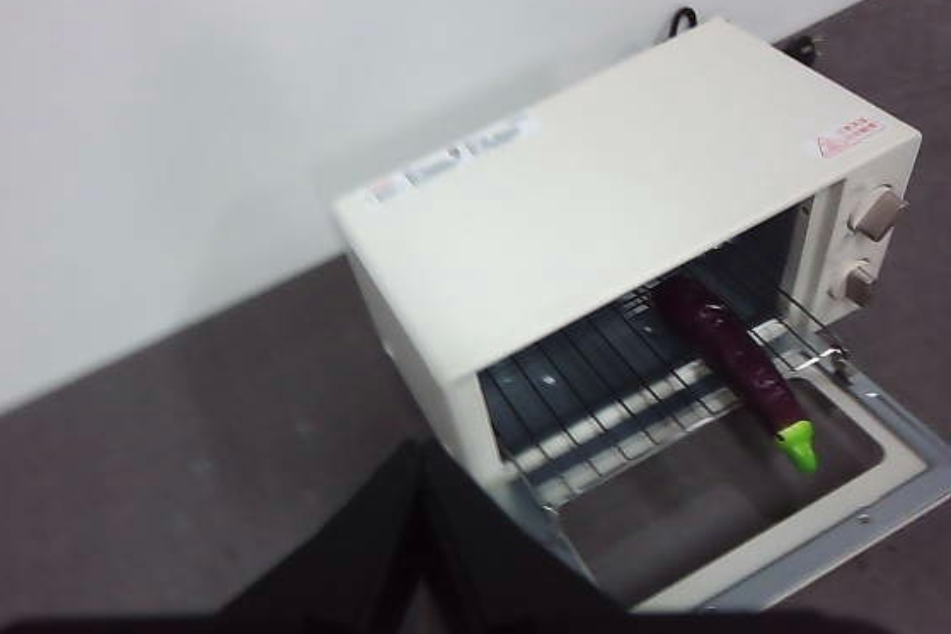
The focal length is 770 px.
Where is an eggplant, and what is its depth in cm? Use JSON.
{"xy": [738, 360], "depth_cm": 56.3}
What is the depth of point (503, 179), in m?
0.569
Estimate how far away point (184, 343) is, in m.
0.830
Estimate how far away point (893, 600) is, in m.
0.532
